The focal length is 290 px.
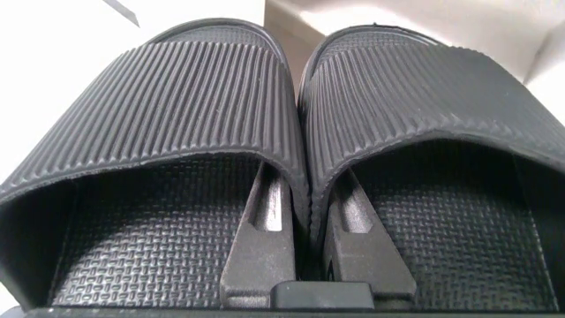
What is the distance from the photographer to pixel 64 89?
3.477ft

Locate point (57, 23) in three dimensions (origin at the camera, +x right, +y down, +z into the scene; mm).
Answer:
(-949, -571, 1228)

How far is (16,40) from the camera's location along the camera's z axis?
116.7cm

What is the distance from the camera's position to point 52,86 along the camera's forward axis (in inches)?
41.96

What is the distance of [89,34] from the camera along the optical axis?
1.21m

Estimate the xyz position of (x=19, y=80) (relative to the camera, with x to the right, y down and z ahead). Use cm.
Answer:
(-96.6, -28.4, 106.8)

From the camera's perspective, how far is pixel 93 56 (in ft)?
3.76

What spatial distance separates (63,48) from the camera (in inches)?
45.73

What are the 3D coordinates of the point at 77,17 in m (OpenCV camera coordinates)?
(-0.883, -0.609, 1.250)

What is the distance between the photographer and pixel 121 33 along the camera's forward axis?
3.995 ft

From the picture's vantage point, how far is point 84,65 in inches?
44.24

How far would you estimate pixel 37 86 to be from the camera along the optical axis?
106.2 centimetres
